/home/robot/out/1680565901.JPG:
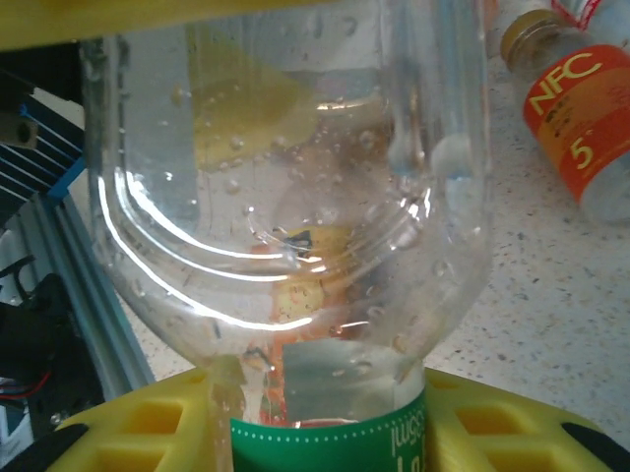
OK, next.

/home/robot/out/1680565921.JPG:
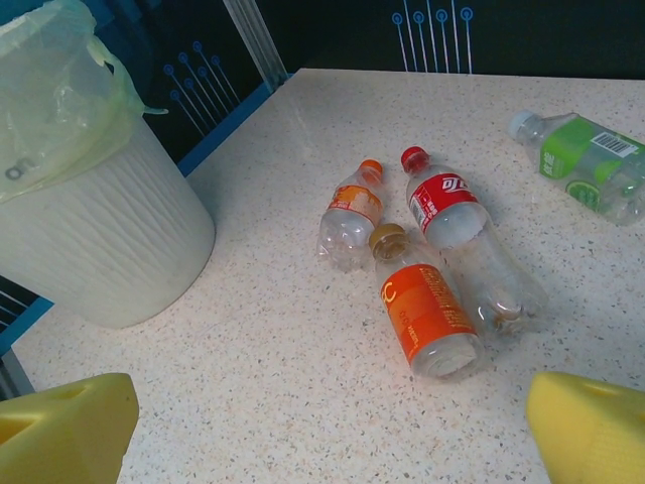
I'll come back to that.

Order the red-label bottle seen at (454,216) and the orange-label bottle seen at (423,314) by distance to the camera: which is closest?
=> The orange-label bottle
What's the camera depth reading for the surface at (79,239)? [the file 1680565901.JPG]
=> 470 millimetres
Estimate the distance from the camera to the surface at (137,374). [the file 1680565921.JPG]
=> 448 millimetres
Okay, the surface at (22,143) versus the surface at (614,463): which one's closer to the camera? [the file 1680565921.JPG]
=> The surface at (614,463)
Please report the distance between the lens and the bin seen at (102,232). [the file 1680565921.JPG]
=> 401 millimetres
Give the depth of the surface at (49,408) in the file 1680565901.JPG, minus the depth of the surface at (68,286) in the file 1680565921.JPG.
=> -82 millimetres
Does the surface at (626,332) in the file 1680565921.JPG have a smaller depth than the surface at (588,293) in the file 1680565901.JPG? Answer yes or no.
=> No
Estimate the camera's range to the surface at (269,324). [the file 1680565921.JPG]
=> 428 millimetres
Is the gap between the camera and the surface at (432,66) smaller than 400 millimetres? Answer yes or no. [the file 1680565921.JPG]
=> No
